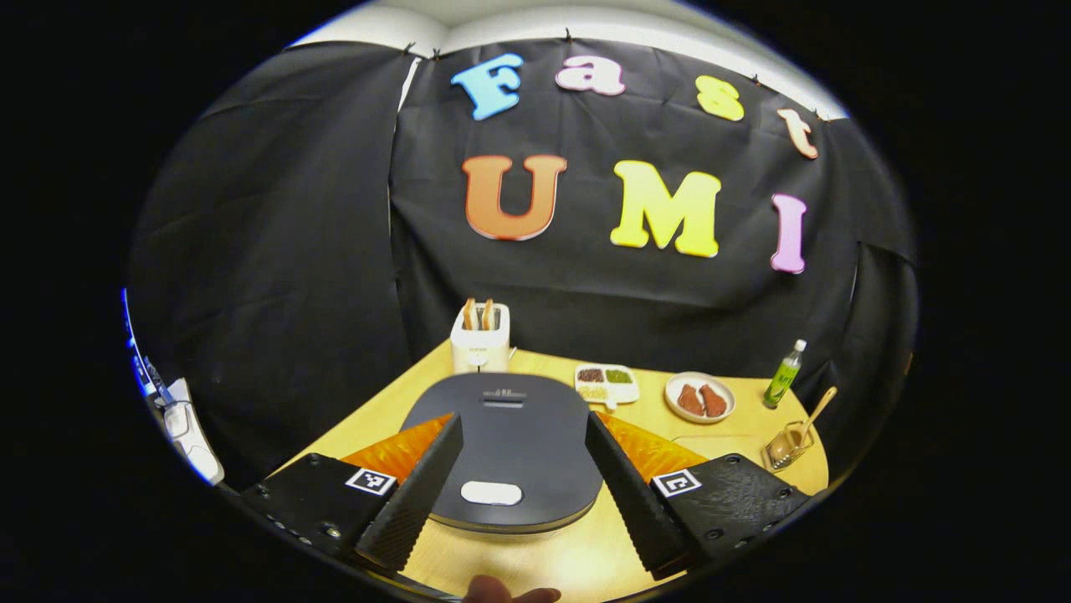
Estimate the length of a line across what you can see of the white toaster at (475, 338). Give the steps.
Actual size ≈ 11.0 cm
Edges: (450, 339), (509, 337)
Size in the image = √((509 − 450)² + (339 − 337)²) = 59 px
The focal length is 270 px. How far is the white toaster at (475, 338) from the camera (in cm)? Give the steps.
Depth = focal length × actual size ÷ size in the image = 270 × 11.0 ÷ 59 = 50.3 cm
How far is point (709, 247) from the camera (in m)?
0.636
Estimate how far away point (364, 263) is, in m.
0.717
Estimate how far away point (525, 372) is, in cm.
63.8
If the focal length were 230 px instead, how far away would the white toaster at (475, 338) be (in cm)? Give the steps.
Depth = focal length × actual size ÷ size in the image = 230 × 11.0 ÷ 59 = 42.9 cm
